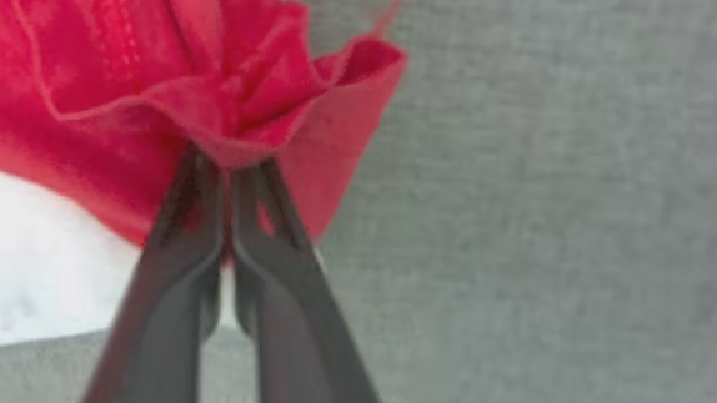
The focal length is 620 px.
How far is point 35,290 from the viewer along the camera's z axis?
0.423ft

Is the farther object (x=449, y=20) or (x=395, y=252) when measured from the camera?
(x=395, y=252)

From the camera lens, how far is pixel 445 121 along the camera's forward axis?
5.17 inches

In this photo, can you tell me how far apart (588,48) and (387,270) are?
0.062 meters

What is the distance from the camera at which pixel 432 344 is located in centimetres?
15.4

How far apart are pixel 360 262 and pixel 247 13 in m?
0.062

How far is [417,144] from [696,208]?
6.0 cm

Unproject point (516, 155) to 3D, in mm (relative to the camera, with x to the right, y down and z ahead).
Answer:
(32, -10, 136)

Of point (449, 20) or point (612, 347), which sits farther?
point (612, 347)

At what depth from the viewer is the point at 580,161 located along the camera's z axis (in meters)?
0.138

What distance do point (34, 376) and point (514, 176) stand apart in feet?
0.421

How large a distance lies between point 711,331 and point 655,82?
6.0 centimetres

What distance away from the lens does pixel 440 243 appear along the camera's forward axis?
0.471ft

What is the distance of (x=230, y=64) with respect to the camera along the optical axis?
11.2 centimetres

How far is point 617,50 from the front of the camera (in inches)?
5.07

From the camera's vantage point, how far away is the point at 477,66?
0.417 ft

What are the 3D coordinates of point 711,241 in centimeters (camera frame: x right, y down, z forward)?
(7.3, 0.8, 14.8)

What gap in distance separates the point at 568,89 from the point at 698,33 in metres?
0.026

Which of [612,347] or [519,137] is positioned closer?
[519,137]

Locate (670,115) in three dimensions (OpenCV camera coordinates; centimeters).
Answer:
(6.1, -1.8, 13.5)

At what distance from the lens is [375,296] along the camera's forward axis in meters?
0.147
